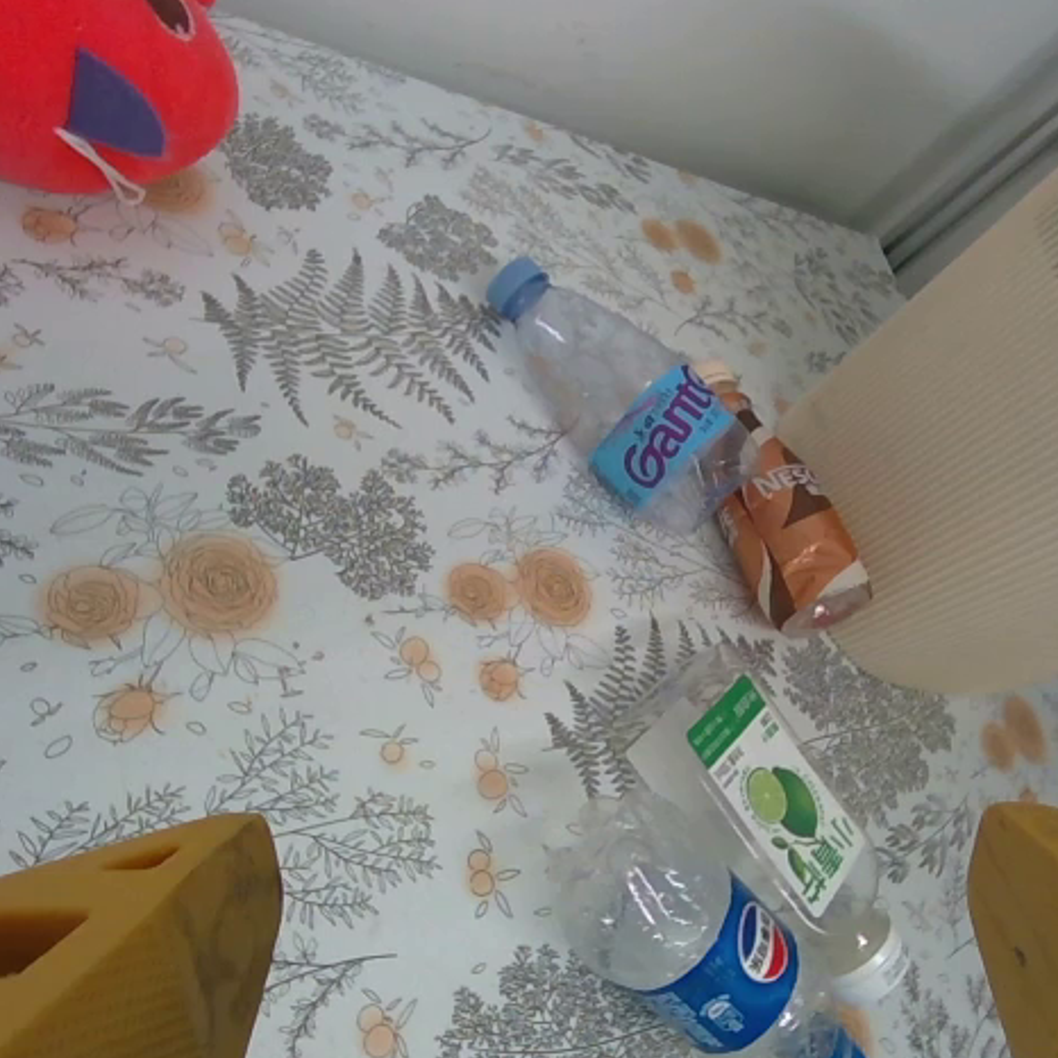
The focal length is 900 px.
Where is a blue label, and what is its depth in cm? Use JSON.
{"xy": [677, 416], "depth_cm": 41.9}
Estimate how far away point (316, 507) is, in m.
0.362
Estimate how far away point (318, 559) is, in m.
0.353
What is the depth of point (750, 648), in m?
0.473
